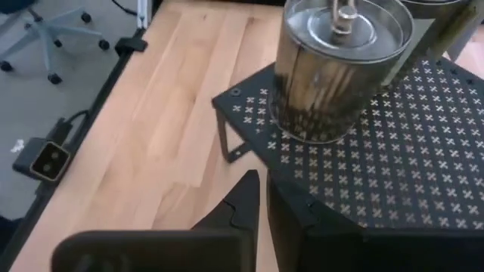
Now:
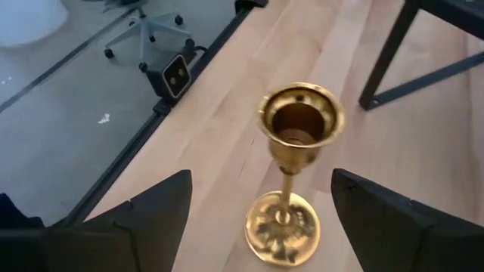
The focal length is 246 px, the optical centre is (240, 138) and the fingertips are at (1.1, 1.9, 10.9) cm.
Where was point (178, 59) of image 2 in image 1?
[48, 146]
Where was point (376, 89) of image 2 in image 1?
[227, 148]
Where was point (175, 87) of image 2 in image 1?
[50, 172]
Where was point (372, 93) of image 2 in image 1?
[227, 151]
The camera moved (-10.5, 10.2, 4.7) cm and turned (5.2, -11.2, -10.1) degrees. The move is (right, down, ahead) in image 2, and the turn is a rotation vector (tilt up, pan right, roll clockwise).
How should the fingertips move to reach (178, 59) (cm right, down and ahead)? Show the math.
Match in image 1: (48, 146)
Lens distortion: small
Corrected for the turn = (48, 146) rotated by (-5.2, 11.2, 10.1) degrees = (115, 140)
Shift in y = 140 − 59 = 81 px
Pixels from centre = 140 − 138 = 2 px
Depth = (focal length × move down − pixels from centre × move ahead) / shift = (246 × 10.2 − 2 × 4.7) / 81 = (2509.2 − 9.4) / 81 = 2499.8 / 81 = 30.9 cm
Right of the camera = (x − centre x) × depth / focal length = (178 − 240) × 30.9 / 246 = -7.8 cm
Down from the camera = (y − centre y) × depth / focal length = (59 − 138) × 30.9 / 246 = -9.9 cm
From the fingertips = (right, down, depth) − fingertips = (-7.8, -9.9, 30.9) − (1.1, 1.9, 10.9) = (-8.9, -11.8, 20.0) cm
Between the fingers? no
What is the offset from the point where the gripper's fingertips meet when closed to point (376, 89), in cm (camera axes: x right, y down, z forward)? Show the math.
Match in image 1: (227, 148)
Lens distortion: small
Corrected for the turn = (227, 148) rotated by (-5.2, 11.2, 10.1) degrees = (272, 172)
Shift in x = 272 − 376 = -104 px
Pixels from centre = 272 − 240 = 32 px
Depth = (focal length × move right − pixels from centre × move ahead) / shift = (246 × (-10.5) − 32 × 4.7) / (-104) = (-2583 − 150.4) / (-104) = -2733.4 / (-104) = 26.3 cm
Right of the camera = (x − centre x) × depth / focal length = (376 − 240) × 26.3 / 246 = 14.5 cm
Down from the camera = (y − centre y) × depth / focal length = (89 − 138) × 26.3 / 246 = -5.2 cm
From the fingertips = (right, down, depth) − fingertips = (14.5, -5.2, 26.3) − (1.1, 1.9, 10.9) = (13.4, -7.1, 15.4) cm
Between the fingers? no
